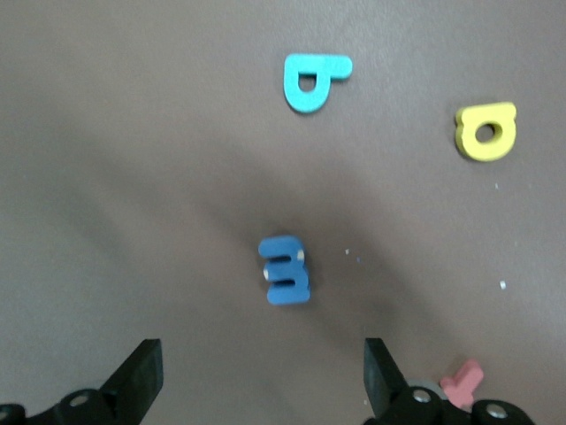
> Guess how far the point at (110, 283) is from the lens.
20.6 cm
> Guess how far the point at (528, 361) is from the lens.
18.9 cm
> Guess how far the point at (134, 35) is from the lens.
16.9 cm
